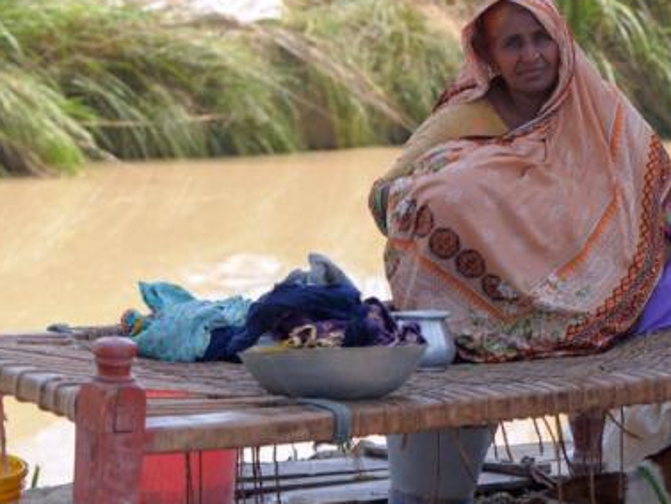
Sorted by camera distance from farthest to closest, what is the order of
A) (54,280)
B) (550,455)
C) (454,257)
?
(54,280)
(550,455)
(454,257)

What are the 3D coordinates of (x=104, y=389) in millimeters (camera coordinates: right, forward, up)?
(-339, 3199, -201)

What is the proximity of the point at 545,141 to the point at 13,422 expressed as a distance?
2.37 metres

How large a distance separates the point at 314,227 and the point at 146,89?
73.2 inches

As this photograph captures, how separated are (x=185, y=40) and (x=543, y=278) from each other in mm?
7106

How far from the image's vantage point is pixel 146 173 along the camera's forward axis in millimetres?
11130

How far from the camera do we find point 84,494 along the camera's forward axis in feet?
10.6

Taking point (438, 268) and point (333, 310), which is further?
point (438, 268)

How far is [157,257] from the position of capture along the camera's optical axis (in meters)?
9.33

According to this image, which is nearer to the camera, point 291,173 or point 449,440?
point 449,440

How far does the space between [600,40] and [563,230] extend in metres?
7.28

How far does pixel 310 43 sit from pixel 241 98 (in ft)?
1.79

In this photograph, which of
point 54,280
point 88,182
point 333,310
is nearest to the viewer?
point 333,310

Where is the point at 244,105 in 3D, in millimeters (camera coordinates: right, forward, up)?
(-481, 11465, 777)

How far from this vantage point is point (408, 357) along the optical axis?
356 centimetres

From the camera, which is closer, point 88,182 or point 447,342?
point 447,342

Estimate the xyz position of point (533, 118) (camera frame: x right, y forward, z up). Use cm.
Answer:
(43, 470, 29)

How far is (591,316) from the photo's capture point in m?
4.34

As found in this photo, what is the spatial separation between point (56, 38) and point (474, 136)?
21.7ft

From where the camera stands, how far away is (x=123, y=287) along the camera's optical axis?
872cm

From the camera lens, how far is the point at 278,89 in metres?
11.6

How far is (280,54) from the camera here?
38.4 ft

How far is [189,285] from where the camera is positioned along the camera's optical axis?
28.5ft
